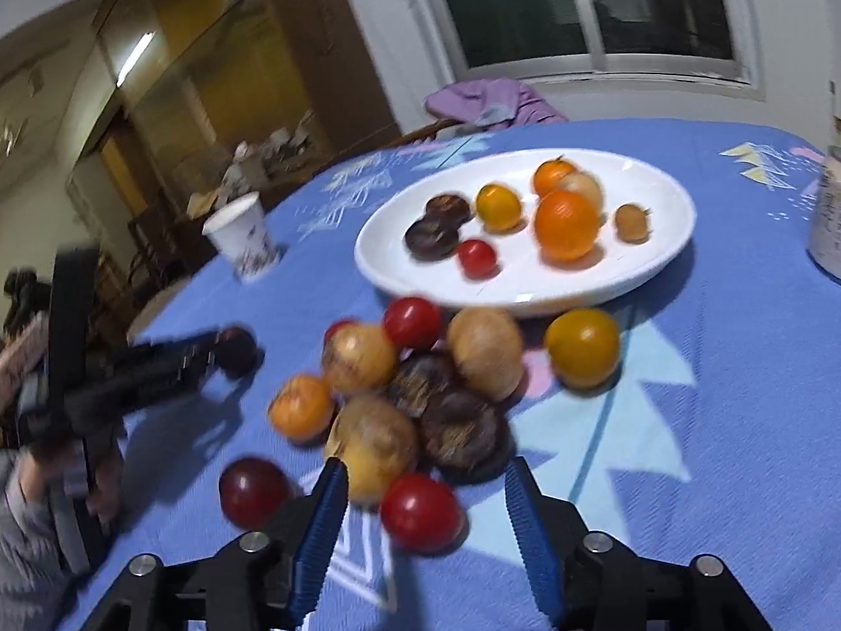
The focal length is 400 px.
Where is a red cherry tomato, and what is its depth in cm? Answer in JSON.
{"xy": [420, 512], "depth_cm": 13.8}
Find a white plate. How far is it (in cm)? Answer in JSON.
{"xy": [537, 296], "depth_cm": 18.1}
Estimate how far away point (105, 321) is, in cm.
258.3
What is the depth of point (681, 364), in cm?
17.3
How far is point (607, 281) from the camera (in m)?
0.175
